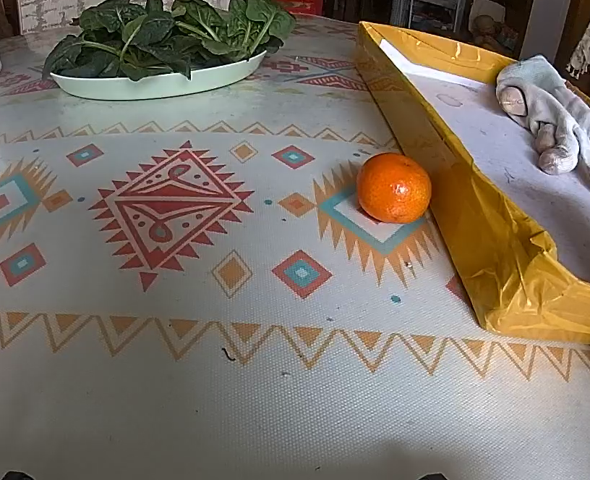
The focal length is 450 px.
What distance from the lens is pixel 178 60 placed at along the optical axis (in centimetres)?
25.1

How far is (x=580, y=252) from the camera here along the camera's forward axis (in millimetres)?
211

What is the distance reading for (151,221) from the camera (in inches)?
7.17

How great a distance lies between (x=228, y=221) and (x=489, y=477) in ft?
0.455

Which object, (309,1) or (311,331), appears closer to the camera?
(311,331)

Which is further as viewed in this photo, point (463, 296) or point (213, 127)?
point (213, 127)

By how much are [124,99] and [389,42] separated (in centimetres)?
23.1

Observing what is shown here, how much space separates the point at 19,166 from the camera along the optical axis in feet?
0.706

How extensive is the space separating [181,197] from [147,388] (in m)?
0.099

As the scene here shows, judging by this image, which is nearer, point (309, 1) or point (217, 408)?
point (217, 408)

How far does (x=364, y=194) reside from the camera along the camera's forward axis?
19.1cm

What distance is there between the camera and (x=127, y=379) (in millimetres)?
123

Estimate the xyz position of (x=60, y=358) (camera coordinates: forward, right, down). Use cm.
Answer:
(12.5, -7.6, 3.6)

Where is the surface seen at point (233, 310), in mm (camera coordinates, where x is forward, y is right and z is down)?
(149, -21, 24)

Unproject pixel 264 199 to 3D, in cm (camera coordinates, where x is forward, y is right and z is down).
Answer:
(20.2, -1.3, -1.9)

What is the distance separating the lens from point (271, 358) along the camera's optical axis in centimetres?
13.6

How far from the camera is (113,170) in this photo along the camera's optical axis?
21.2cm

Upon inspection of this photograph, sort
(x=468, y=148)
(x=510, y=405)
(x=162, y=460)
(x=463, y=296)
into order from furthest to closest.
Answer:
(x=468, y=148) → (x=463, y=296) → (x=510, y=405) → (x=162, y=460)

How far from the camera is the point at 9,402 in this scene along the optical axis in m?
0.110

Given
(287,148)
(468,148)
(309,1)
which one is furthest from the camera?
(309,1)

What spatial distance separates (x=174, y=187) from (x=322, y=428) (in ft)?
0.433

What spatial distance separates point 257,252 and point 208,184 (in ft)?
0.171

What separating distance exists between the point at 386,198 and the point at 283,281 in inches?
2.29
